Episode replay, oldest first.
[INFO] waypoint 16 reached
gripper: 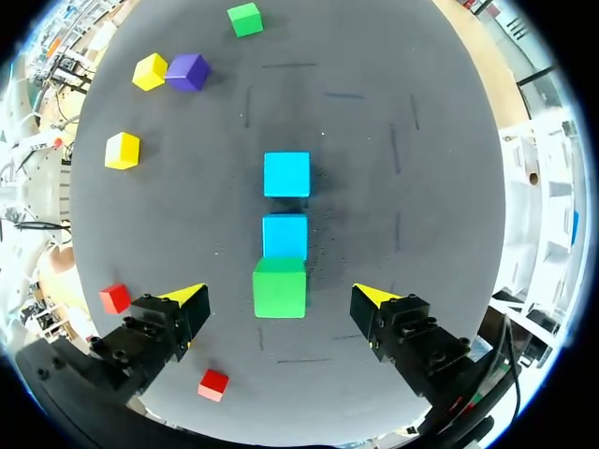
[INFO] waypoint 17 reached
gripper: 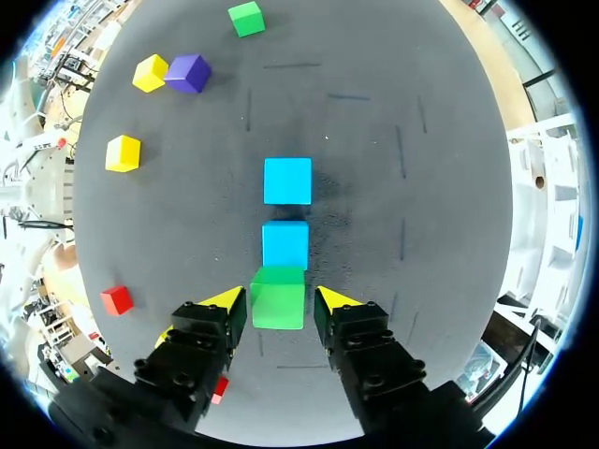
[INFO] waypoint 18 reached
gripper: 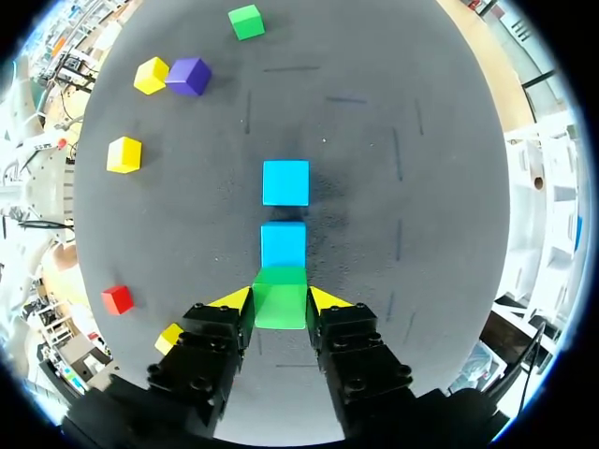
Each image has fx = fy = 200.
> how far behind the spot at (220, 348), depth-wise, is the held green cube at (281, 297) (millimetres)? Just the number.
36
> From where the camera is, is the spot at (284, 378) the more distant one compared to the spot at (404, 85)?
yes
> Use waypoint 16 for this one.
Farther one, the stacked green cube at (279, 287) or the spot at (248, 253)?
spot at (248, 253)
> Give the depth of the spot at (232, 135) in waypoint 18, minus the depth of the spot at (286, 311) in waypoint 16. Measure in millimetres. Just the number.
52
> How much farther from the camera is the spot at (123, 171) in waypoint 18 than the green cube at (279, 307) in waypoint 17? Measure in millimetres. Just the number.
59
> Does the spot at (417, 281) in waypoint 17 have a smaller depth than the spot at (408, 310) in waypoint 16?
no
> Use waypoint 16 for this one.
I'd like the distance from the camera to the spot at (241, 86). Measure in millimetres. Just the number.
151
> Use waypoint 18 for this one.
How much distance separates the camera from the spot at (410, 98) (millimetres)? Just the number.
139
